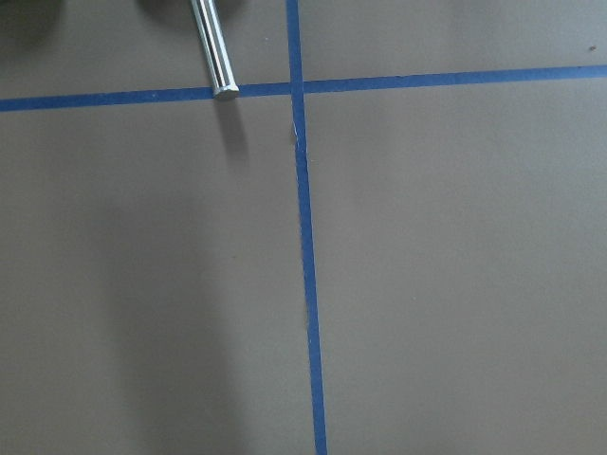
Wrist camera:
[request] depth from camera for the surface at 585,384
[reply] 39.2 cm.
[request] Depth to the surface at 425,373, please.
[reply] 38.3 cm.
[request] What's the depth to the surface at 10,207?
[reply] 35.9 cm.
[request] Between the surface at 425,373 and the surface at 146,384, what's the distance?
[reply] 24.0 cm.
[request] Estimate depth: the surface at 497,428.
[reply] 38.9 cm.
[request] Please report the distance between the lens and the surface at 146,384.
[reply] 37.2 cm.
[request] I'd like the distance from the camera to the surface at 463,341.
[reply] 38.4 cm.
